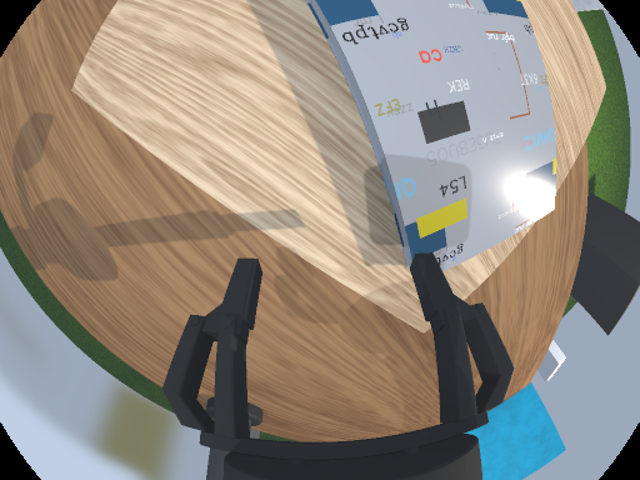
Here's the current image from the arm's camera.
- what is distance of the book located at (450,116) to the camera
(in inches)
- 3.7 inches or so.
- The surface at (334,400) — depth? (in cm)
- It's roughly 26.5 centimeters from the lens.
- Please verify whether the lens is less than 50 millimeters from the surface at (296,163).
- Nope
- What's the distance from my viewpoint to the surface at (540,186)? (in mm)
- The depth is 114 millimeters.
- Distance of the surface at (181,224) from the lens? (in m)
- Around 0.132 meters.
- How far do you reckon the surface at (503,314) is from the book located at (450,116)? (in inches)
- I get 10.0 inches.
